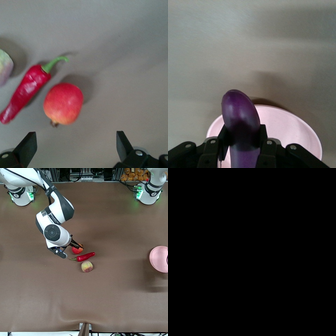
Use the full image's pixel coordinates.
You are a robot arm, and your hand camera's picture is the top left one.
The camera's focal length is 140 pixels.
Q1. Looking through the gripper camera, what's the vertical distance between the gripper's aim line and the red round fruit @ x=63, y=103, in millimetres? Format: JSON Count up as positive.
A1. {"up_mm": 19}

Q2. State whether the red round fruit @ x=63, y=103 appears left or right of the gripper. Format: JSON
A2. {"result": "left"}

Q3. Depth reading at the red round fruit @ x=63, y=103, in millimetres? Format: JSON
A3. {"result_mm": 233}

